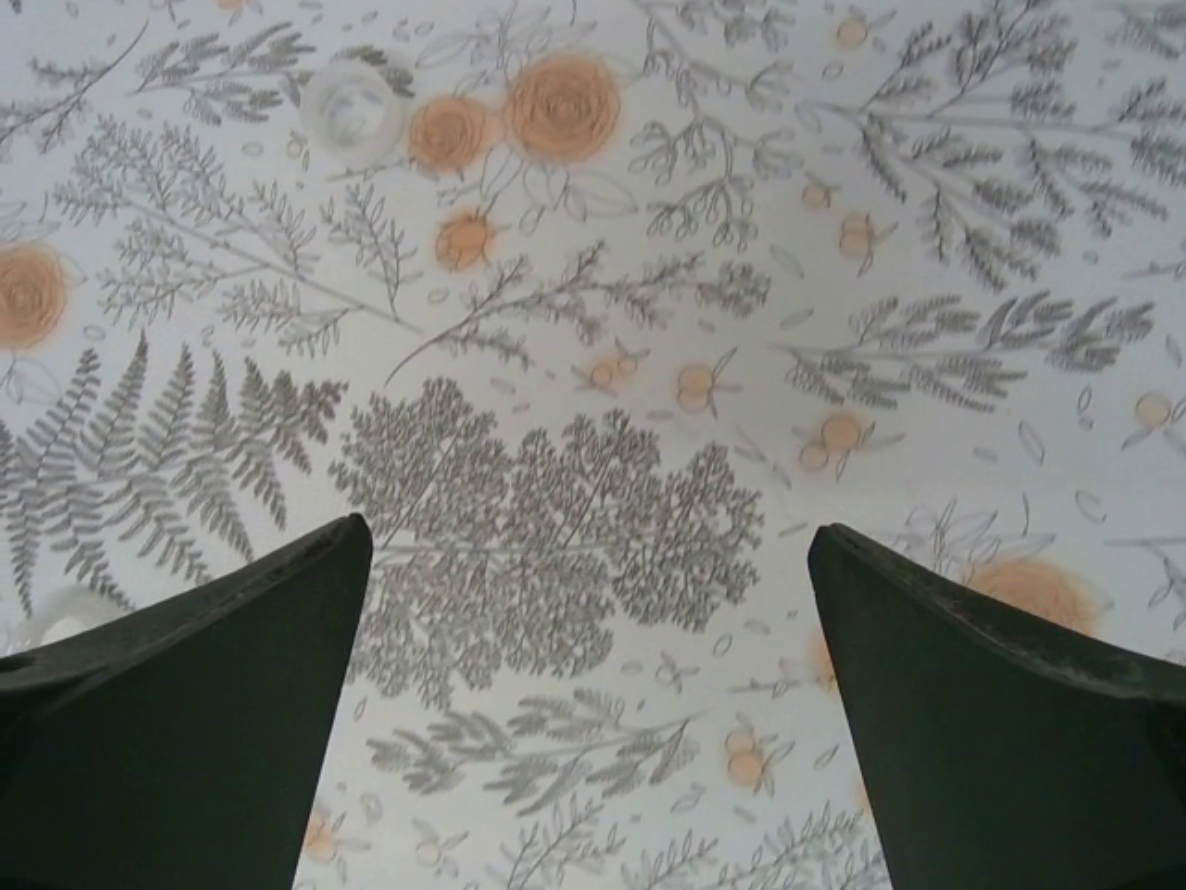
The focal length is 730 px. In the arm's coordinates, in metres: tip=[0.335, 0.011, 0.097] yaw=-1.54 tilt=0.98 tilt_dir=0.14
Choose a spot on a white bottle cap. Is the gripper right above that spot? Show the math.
White bottle cap: pixel (353, 112)
Going straight down, the gripper lands at: (635, 528)
Gap right in the picture: about -0.100 m
Gap up in the picture: about 0.147 m
Picture right, in the arm's axes = (cos(yaw), sin(yaw)) = (cos(-1.54), sin(-1.54)) = (0.031, -1.000)
Picture up, in the arm's axes = (-sin(yaw), cos(yaw)) = (1.000, 0.031)
Move = gap right * picture right + gap up * picture up = -0.100 * (0.031, -1.000) + 0.147 * (1.000, 0.031) = (0.144, 0.105) m
Goal = tip + move = (0.335, 0.011) + (0.144, 0.105) = (0.479, 0.116) m
Distance to move = sqrt(0.144^2 + 0.105^2) = 0.178 m
Lined up (within 0.02 m)? 0.178 >= 0.02, so no
